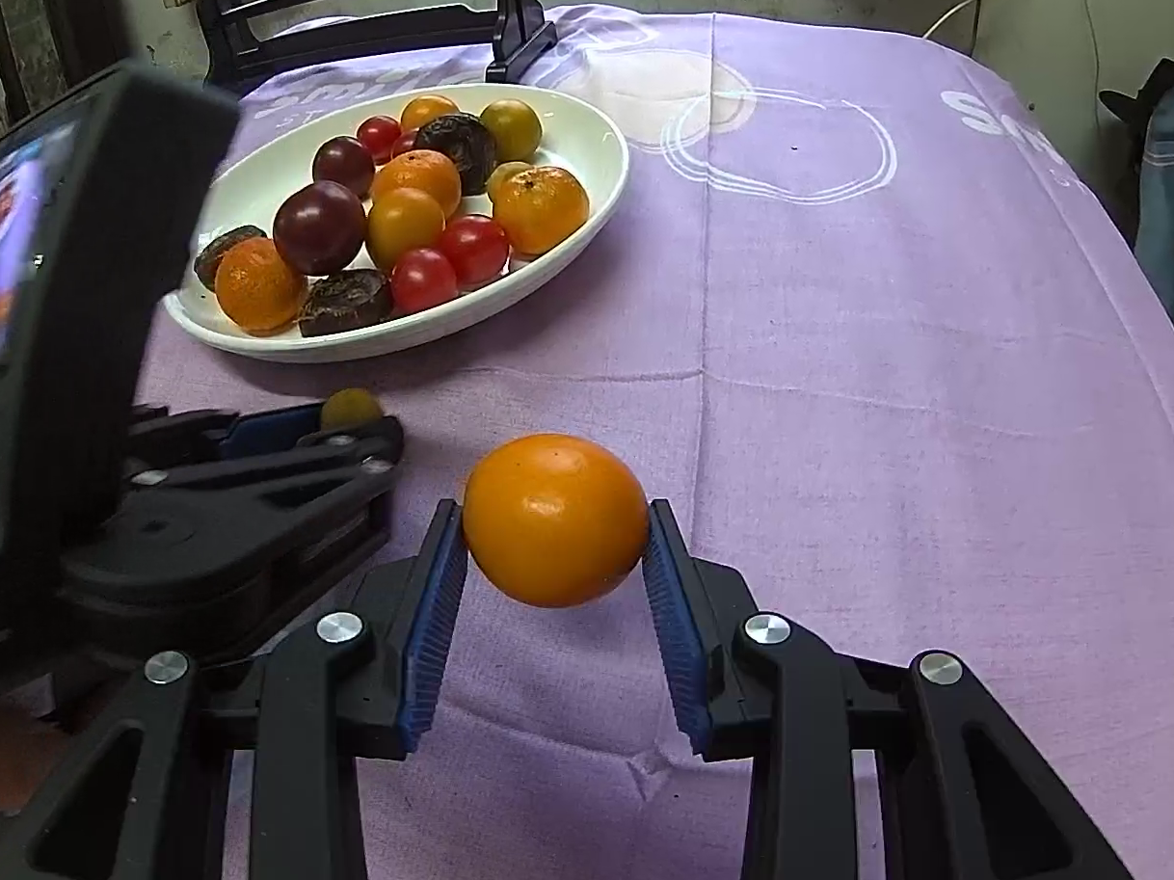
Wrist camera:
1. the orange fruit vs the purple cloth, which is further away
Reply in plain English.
The purple cloth is more distant.
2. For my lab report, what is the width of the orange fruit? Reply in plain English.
3.6 cm or so.
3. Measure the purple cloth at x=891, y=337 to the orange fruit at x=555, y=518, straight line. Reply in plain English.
Close to 17.9 cm.
